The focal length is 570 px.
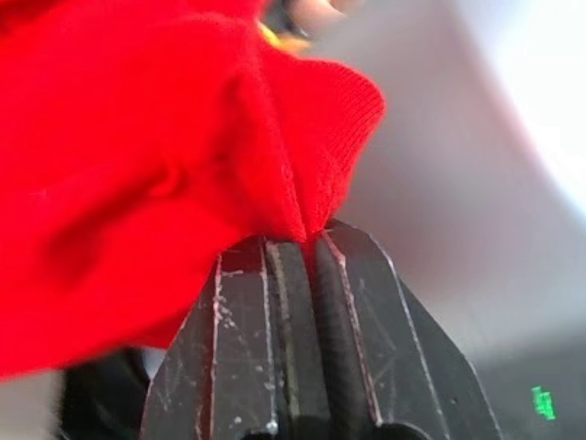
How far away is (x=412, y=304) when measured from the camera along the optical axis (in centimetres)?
7.0

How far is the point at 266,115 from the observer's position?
0.08 meters

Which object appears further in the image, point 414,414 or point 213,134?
point 213,134

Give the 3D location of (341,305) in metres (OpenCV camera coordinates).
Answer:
(0.006, 0.010, 0.068)

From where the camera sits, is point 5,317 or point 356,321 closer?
point 356,321

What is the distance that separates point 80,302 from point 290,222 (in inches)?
1.87

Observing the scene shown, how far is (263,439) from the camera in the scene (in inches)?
2.18

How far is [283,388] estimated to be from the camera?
6.0 centimetres

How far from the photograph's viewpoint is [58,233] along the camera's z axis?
0.10m

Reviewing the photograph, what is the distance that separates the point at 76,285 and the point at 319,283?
5.4 centimetres

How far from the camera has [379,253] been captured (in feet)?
0.25

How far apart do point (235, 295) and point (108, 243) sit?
4.5 centimetres

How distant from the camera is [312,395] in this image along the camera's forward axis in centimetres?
6.1

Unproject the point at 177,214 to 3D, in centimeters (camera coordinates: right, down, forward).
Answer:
(-2.1, -0.1, 10.0)

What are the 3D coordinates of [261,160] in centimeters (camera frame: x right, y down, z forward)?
(-0.5, -0.9, 8.4)

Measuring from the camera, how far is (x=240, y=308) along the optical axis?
67mm

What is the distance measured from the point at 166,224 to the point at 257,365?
0.05 metres

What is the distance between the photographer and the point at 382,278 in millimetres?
72

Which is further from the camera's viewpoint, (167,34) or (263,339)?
(167,34)

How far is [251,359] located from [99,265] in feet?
0.18

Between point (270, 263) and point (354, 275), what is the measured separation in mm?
11
